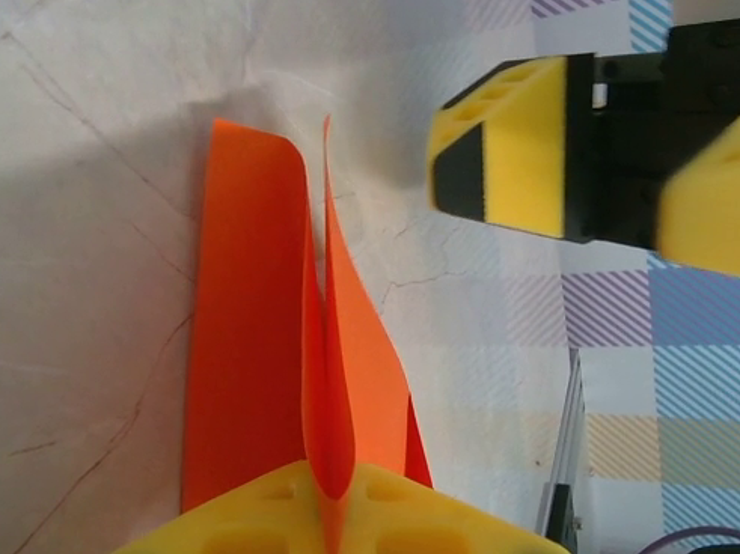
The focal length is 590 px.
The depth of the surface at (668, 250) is 112 millimeters.
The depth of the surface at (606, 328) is 664 millimeters.
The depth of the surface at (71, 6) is 86 millimeters.
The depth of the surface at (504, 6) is 402 millimeters.
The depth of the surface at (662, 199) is 112 millimeters.
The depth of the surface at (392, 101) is 205 millimeters.
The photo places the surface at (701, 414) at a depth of 659 millimeters.
